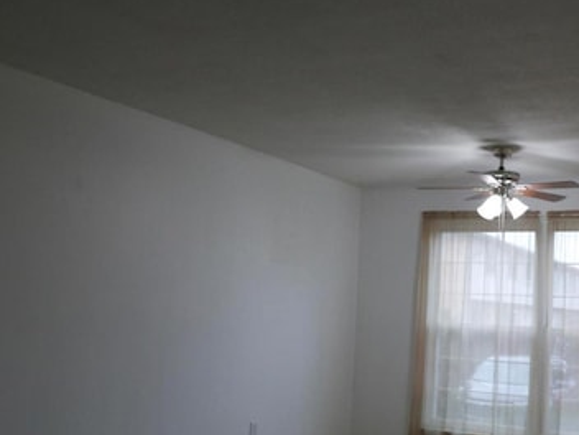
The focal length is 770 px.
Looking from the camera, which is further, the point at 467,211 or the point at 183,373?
the point at 467,211

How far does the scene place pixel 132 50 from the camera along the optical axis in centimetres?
368

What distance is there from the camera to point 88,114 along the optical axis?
4519 millimetres

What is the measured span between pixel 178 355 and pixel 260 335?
0.92 meters

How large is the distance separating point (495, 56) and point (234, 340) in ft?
9.98

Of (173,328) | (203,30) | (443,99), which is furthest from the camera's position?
(173,328)

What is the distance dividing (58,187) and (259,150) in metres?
1.81

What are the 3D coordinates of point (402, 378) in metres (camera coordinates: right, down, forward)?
(1.01, 1.44, 6.81)

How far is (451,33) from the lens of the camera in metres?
3.12

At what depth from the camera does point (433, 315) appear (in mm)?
6699

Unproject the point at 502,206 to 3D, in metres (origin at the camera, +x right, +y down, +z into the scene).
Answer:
(1.43, -0.07, 5.08)

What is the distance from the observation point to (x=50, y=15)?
331 cm

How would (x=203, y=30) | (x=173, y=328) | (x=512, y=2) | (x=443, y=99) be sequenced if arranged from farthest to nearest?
(x=173, y=328), (x=443, y=99), (x=203, y=30), (x=512, y=2)

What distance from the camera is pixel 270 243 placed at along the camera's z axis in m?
6.02

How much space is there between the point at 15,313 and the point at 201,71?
61.1 inches

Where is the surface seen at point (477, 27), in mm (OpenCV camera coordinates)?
(744, -749, 3033)

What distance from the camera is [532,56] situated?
3.32 m

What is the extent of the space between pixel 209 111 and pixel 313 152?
1.19 meters

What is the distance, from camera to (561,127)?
14.7 ft

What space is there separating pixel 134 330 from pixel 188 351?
1.75ft

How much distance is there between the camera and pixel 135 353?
478 centimetres

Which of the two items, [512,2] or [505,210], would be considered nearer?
[512,2]

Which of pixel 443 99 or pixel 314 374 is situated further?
pixel 314 374
